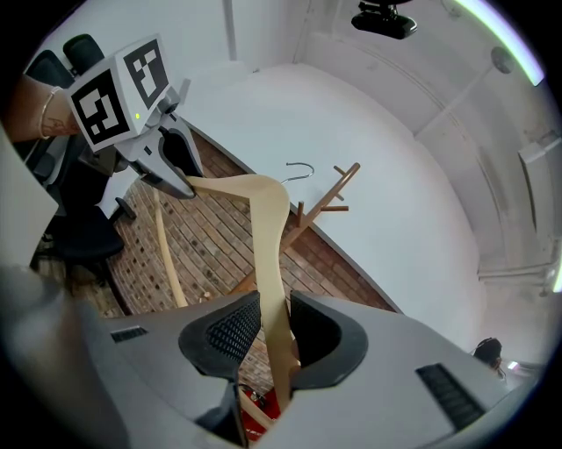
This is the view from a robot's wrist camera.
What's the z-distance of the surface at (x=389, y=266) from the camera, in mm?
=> 610 millimetres
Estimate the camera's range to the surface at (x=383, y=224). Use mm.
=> 661 millimetres
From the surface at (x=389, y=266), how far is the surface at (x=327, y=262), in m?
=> 0.363 metres
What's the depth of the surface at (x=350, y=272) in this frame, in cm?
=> 72.6 centimetres
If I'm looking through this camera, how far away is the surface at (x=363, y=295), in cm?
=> 69.8 centimetres
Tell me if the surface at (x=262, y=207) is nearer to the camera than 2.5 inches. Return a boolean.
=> false
